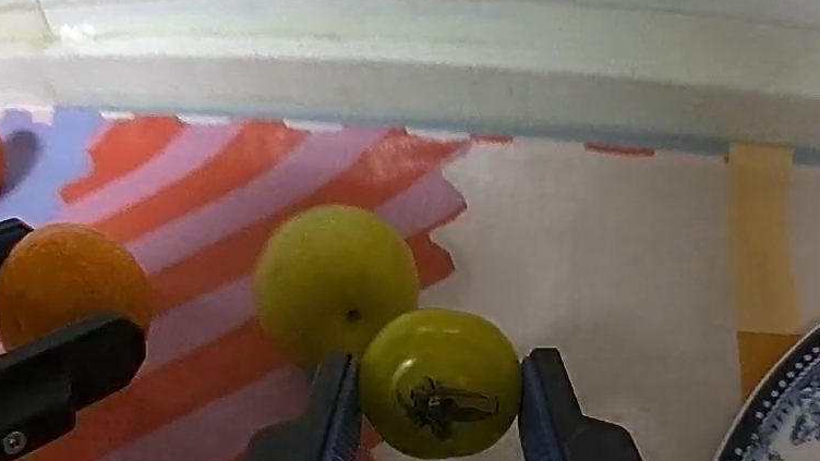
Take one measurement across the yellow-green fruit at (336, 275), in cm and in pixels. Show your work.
Physical span ≈ 4.7 cm
Endpoints: (266, 335), (394, 227)
Apparent span = √((394 − 266)² + (335 − 227)²) = 167 px
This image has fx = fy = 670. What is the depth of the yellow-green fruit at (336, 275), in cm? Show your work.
Depth = focal length × physical span ÷ apparent span = 670 × 4.7 ÷ 167 = 18.9 cm
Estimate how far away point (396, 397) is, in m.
0.108
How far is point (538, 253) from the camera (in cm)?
22.6
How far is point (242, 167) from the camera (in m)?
0.265
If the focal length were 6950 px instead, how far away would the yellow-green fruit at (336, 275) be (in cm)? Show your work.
Depth = focal length × physical span ÷ apparent span = 6950 × 4.7 ÷ 167 = 195.6 cm
